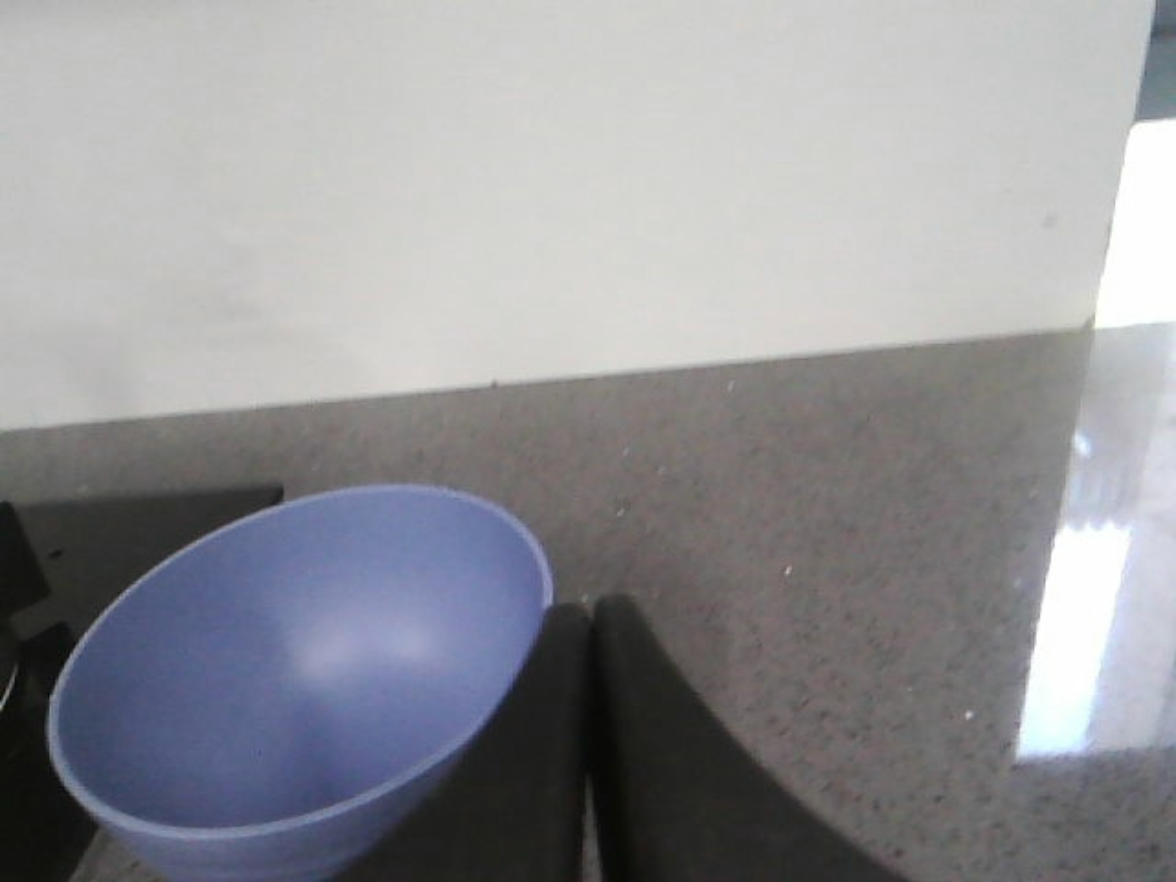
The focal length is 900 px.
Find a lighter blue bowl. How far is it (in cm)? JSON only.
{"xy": [304, 669], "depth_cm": 34.0}
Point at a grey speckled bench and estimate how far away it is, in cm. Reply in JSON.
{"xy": [827, 533], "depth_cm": 40.8}
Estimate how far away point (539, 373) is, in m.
0.571
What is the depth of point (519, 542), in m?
0.312
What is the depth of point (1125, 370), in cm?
50.4
